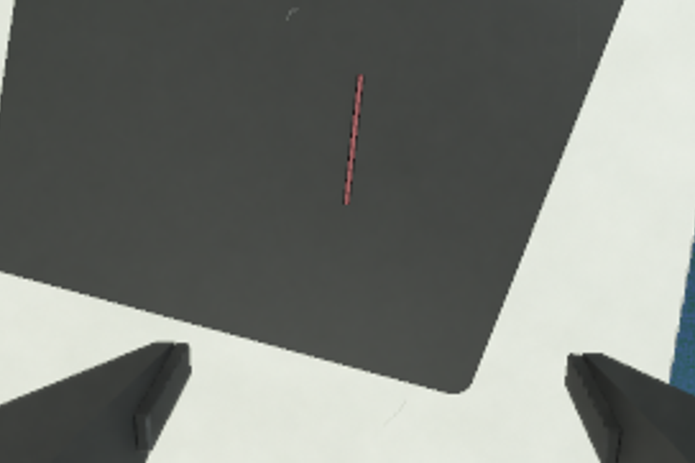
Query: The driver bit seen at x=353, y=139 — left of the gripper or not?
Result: Yes.
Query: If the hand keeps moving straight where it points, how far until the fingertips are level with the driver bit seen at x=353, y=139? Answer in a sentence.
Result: Along the gripper's pointing direction, the driver bit seen at x=353, y=139 lies ahead of the fingertips by 248 millimeters.
